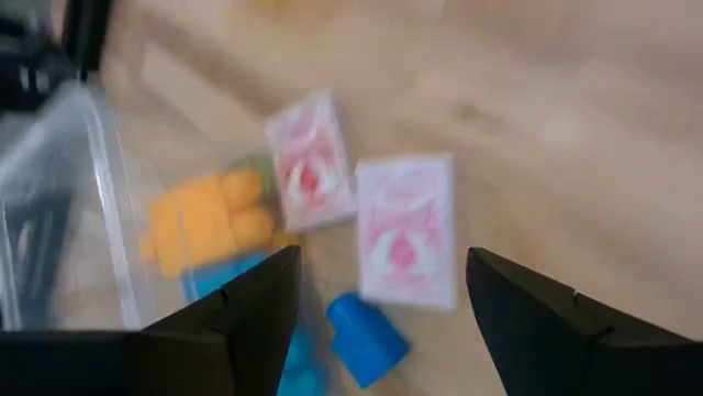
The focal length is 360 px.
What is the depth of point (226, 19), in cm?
33.9
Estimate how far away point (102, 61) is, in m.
0.472
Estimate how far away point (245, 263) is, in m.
0.260
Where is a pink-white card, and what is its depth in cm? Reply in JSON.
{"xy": [403, 185], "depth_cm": 22.9}
